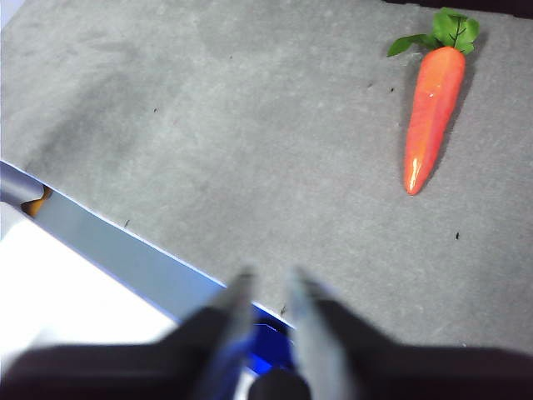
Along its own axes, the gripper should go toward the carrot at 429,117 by 14 cm right and 2 cm up.
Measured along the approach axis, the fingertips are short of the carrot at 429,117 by 22 cm.
